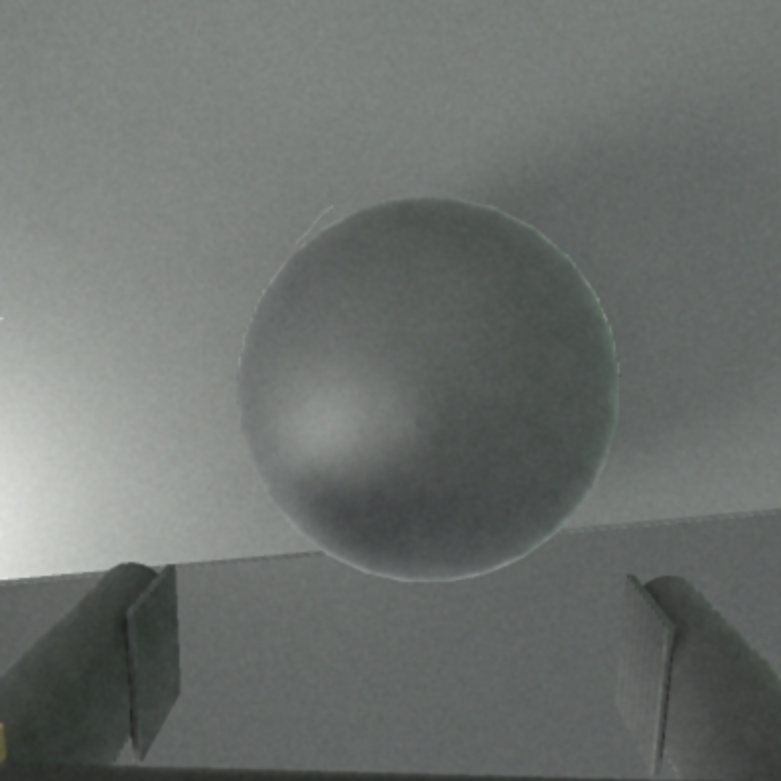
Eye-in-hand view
1. Relative to the fingertips, is the ball or the spot at (141, 314) nearer?
ball
